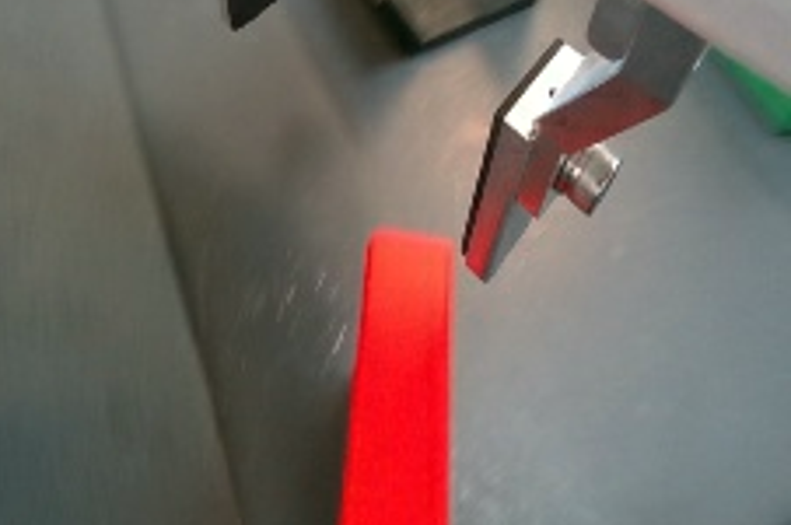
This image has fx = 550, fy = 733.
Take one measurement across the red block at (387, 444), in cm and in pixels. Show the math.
Real span: about 2.3 cm
Edge pixels: (347, 444), (445, 445)
Span in pixels = sqrt((445 - 347)^2 + (445 - 444)^2) = 98 px
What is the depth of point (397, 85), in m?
0.278
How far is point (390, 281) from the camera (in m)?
0.149
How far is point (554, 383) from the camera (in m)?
0.203
